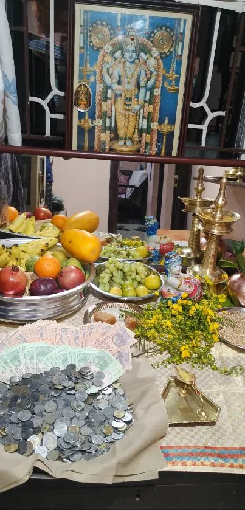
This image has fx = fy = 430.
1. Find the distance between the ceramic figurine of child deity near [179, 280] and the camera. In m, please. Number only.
1.22
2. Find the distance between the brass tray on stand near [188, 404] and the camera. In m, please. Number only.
0.99
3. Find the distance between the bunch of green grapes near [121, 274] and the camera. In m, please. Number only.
1.38
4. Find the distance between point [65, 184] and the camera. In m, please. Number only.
1.45
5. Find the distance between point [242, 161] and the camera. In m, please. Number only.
1.43
